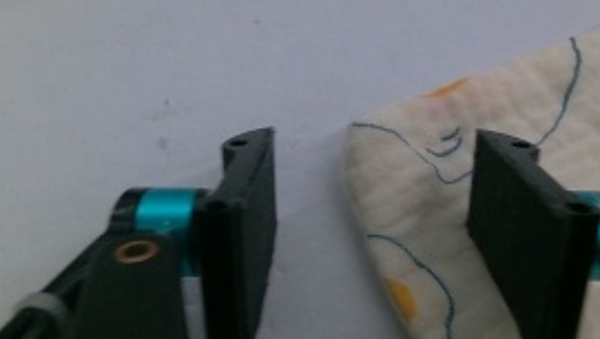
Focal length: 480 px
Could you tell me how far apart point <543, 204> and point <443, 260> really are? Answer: 1.6 inches.
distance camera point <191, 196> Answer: 3.2 inches.
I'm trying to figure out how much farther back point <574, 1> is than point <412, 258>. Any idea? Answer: 1.4 inches.
